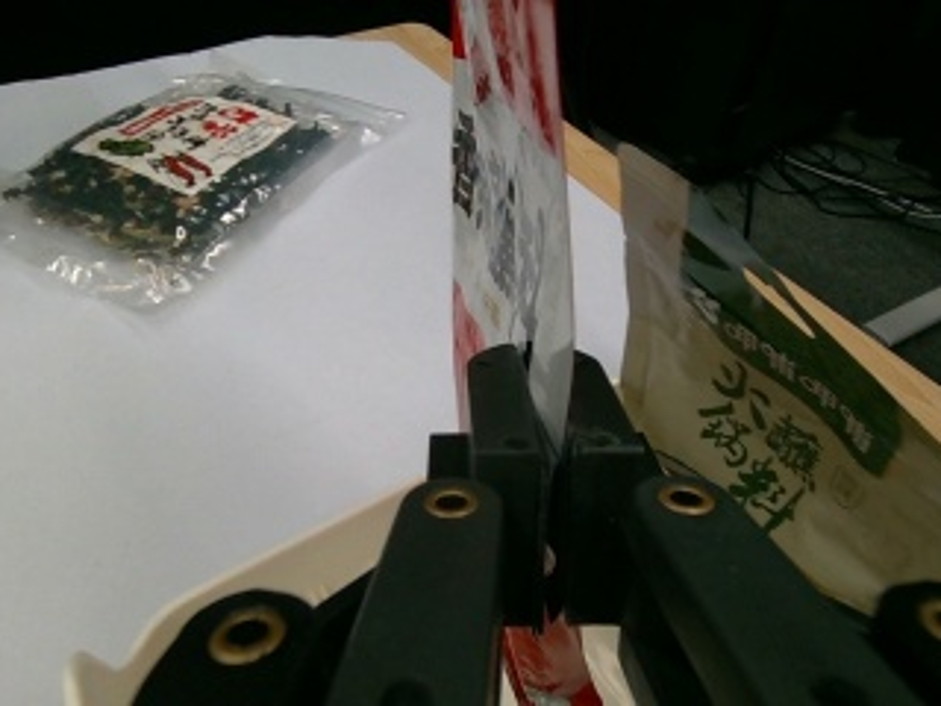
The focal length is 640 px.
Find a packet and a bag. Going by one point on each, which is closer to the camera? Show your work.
Packet: at (122, 213), depth ~ 39.8 cm
Bag: at (757, 407), depth ~ 19.3 cm
Compare the depths: 19.3 < 39.8
Answer: bag
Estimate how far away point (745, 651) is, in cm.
5.0
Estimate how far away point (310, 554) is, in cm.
22.7
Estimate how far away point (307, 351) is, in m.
0.353
